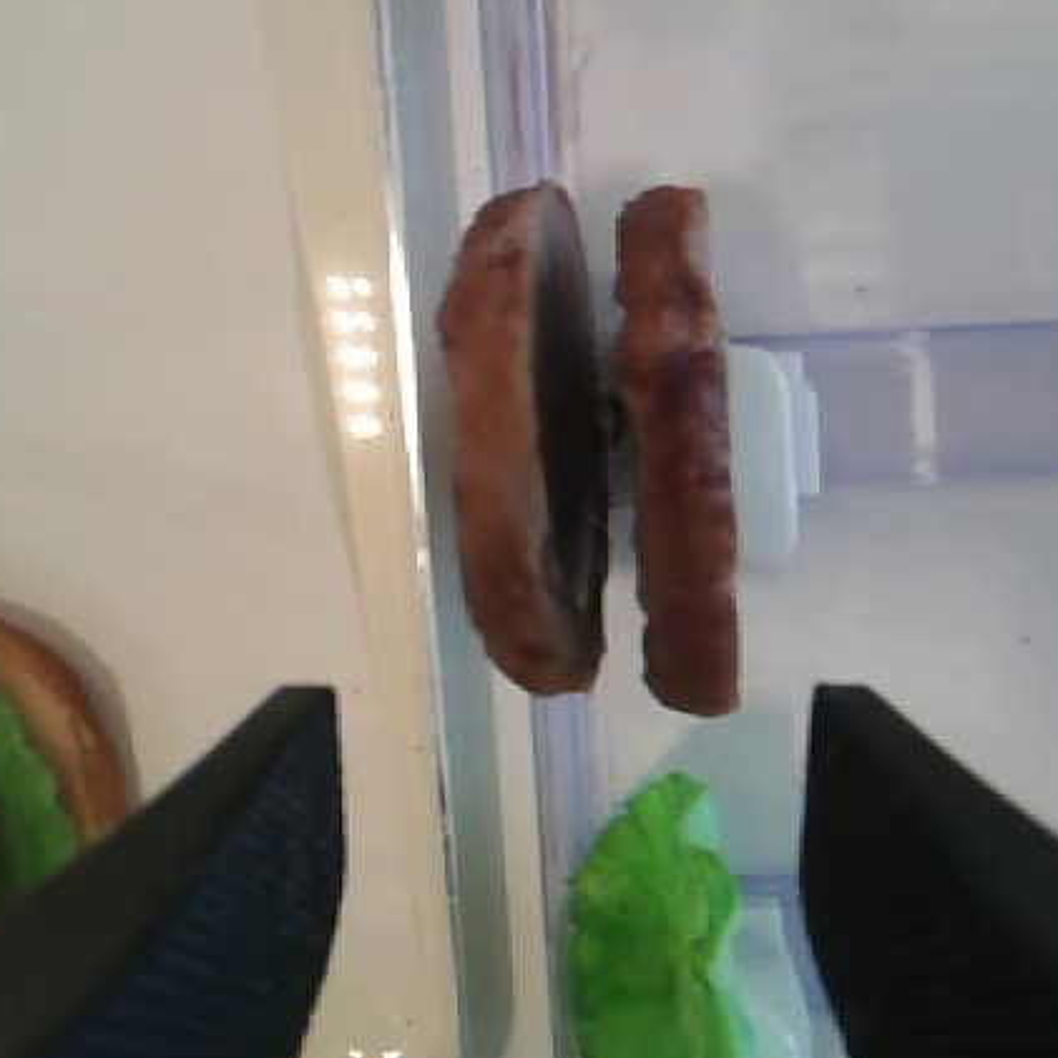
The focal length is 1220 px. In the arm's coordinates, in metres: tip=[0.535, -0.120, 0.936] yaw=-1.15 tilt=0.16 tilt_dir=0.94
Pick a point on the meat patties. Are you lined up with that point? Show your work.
Meat patties: pixel (594, 453)
Going straight down, the gripper lands at: (608, 552)
Offset right in the image ~ -0.002 m
Offset up in the image ~ 0.014 m
Image right, in the arm's axes = (cos(yaw), sin(yaw)) = (cos(-1.15), sin(-1.15)) = (0.408, -0.913)
Image up, in the arm's axes = (-sin(yaw), cos(yaw)) = (0.913, 0.408)
Move = offset right * image right + offset up * image up = -0.002 * (0.408, -0.913) + 0.014 * (0.913, 0.408) = (0.012, 0.008) m
Target = tip + move = (0.535, -0.120) + (0.012, 0.008) = (0.547, -0.112) m
Length of the move = sqrt(0.012**2 + 0.008**2) = 0.014 m
Lined up (within 0.02 m)? 0.014 < 0.02, so yes
